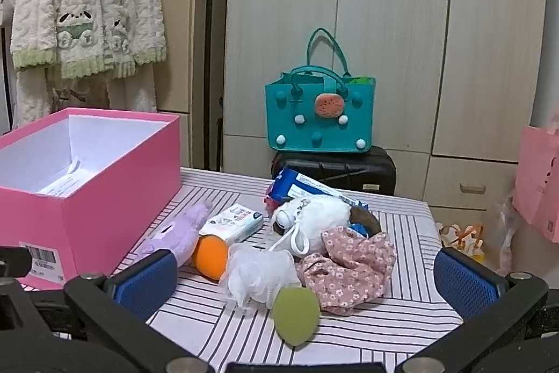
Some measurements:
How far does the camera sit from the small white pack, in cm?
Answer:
Roughly 45.8 centimeters
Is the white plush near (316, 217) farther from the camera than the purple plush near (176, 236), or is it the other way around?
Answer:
The white plush
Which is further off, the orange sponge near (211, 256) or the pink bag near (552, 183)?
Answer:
The pink bag
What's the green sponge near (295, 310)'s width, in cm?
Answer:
Roughly 4.0 centimeters
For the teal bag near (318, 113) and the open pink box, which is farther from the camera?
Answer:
The teal bag
